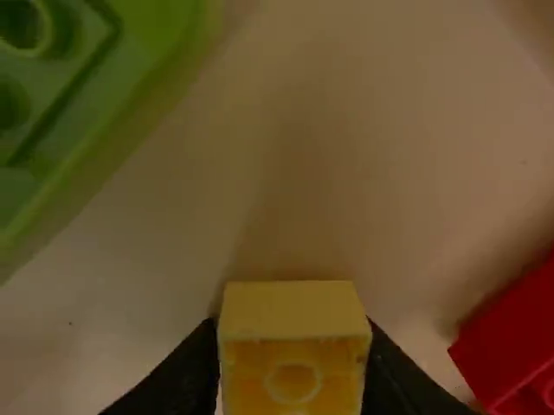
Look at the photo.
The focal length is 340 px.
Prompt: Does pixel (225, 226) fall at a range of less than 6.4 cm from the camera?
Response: no

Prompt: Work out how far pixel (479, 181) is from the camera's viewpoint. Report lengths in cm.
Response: Around 8.3 cm.

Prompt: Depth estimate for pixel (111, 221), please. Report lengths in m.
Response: 0.085 m from the camera.

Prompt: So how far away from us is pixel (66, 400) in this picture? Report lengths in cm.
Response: Pixel (66, 400) sits about 10.6 cm away.

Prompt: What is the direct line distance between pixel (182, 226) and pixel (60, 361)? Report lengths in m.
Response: About 0.061 m apart.

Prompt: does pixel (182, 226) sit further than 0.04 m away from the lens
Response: yes

